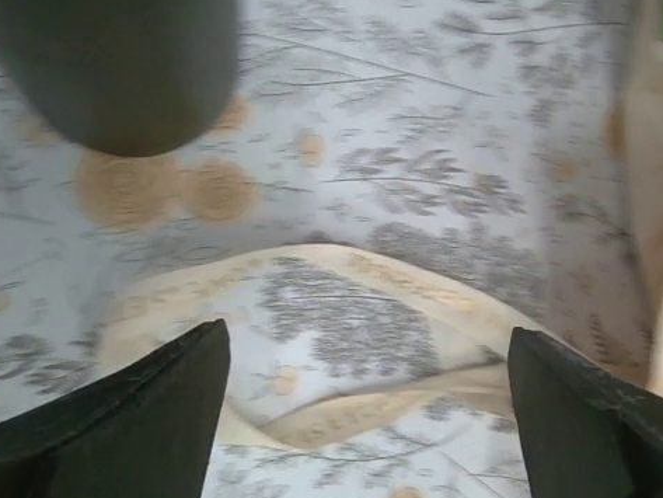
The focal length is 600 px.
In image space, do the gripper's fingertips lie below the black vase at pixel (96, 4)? Yes.
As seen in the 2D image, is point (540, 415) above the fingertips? No.
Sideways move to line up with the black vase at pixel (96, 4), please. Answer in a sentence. Compared with the fingertips, the black vase at pixel (96, 4) sits off to the side by 64 millimetres to the left.
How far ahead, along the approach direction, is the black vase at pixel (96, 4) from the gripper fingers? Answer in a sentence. Along the tool axis, the black vase at pixel (96, 4) sits beyond the tool tip by 55 millimetres.
